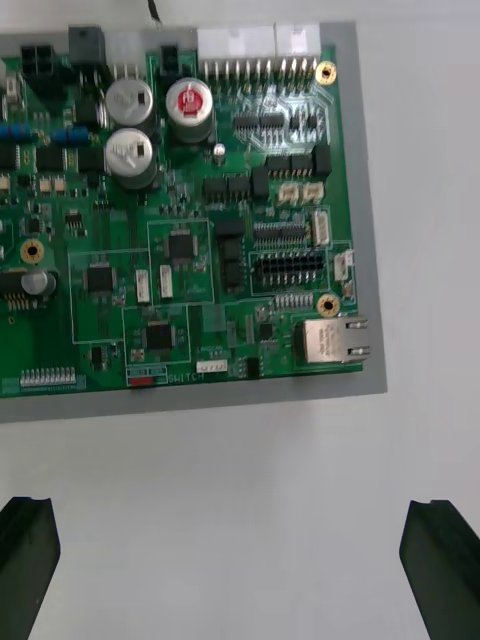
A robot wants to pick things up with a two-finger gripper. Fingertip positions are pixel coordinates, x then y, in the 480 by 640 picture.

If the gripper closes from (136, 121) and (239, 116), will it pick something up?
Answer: No

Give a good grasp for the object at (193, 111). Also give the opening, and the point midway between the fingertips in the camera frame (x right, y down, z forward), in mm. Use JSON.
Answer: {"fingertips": [[175, 80], [207, 156]], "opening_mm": 34, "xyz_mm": [-18, -84, 161]}

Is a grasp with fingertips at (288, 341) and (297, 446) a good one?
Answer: No

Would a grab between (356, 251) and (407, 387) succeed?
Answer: No

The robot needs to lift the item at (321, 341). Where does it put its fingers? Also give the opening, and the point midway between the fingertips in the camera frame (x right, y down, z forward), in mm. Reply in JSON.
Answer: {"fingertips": [[326, 293], [330, 386]], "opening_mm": 38, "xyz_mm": [39, 8, 162]}

